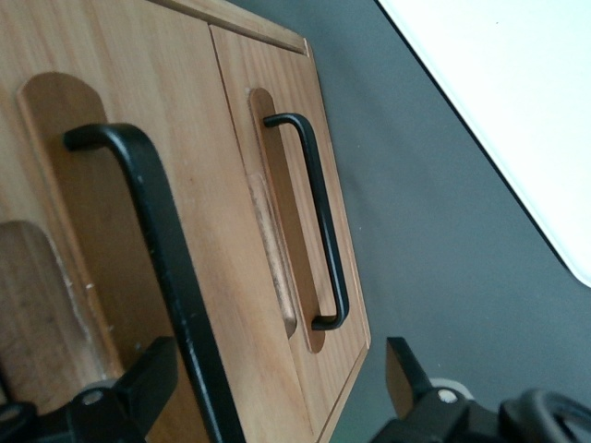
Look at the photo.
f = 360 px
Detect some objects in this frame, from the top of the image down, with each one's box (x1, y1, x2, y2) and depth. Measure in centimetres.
- wooden cabinet: [0, 0, 369, 442]; 12.8 cm
- white board: [378, 0, 591, 286]; 29.0 cm

